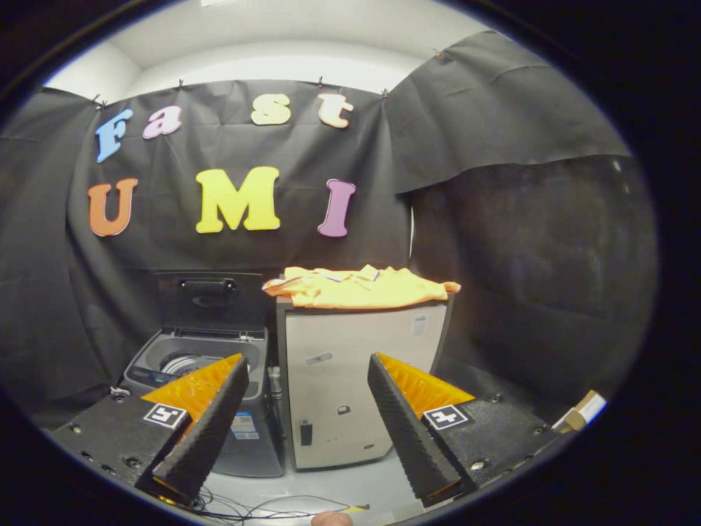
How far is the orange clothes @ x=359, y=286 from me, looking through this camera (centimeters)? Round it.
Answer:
roughly 52cm
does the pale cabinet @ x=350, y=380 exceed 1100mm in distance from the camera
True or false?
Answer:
false
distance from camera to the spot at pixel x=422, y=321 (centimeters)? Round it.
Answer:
roughly 48cm
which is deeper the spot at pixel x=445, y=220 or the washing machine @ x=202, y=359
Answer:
the spot at pixel x=445, y=220
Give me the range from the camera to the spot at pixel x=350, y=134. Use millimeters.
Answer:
roughly 1028mm
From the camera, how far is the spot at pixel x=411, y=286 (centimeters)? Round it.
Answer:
roughly 52cm
